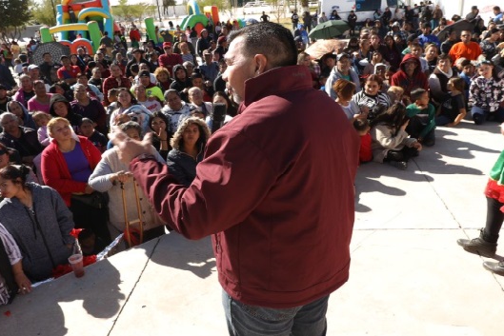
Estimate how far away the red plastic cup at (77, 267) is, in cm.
338.9
